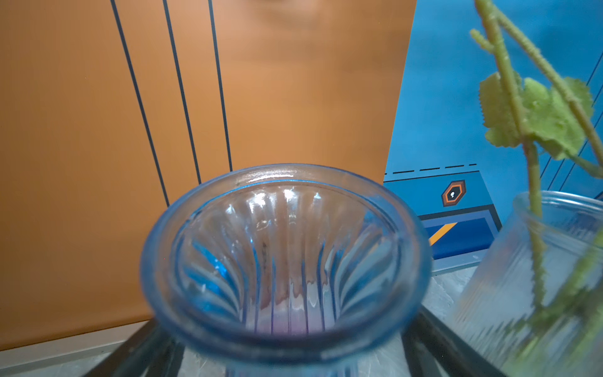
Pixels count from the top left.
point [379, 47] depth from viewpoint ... 22.5 cm
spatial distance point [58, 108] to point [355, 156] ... 29.7 cm
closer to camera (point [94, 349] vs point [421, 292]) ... Point [421, 292]
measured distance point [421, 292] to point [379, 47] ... 23.6 cm
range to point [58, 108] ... 18.2 cm
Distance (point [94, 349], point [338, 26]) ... 42.8 cm
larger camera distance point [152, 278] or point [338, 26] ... Point [338, 26]
